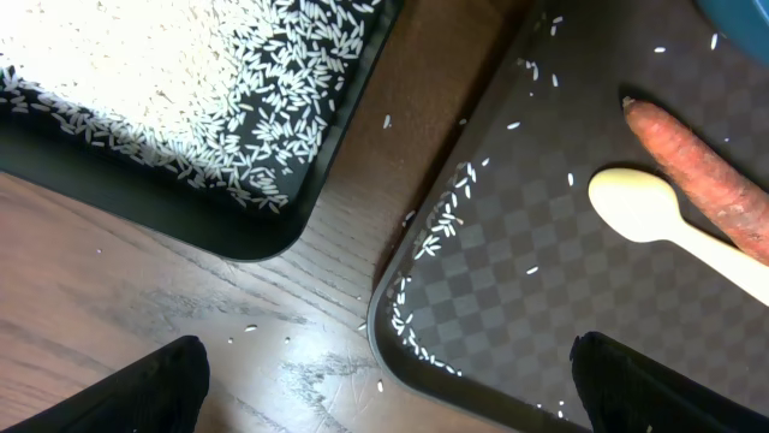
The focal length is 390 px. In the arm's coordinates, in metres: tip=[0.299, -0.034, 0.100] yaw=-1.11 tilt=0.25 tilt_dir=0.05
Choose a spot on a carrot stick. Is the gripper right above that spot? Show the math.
Carrot stick: pixel (733, 202)
Going straight down, the gripper lands at: (364, 236)
Error right in the picture ≈ 0.175 m
Error up in the picture ≈ 0.020 m
Picture right, in the arm's axes = (cos(yaw), sin(yaw)) = (cos(-1.11), sin(-1.11)) = (0.445, -0.896)
Picture up, in the arm's axes = (-sin(yaw), cos(yaw)) = (0.896, 0.445)
Move = error right * picture right + error up * picture up = 0.175 * (0.445, -0.896) + 0.020 * (0.896, 0.445) = (0.096, -0.148) m
New position = tip + move = (0.299, -0.034) + (0.096, -0.148) = (0.395, -0.182) m
Length of the move = sqrt(0.096^2 + (-0.148)^2) = 0.176 m
Lined up (within 0.02 m)? 0.176 >= 0.02, so no
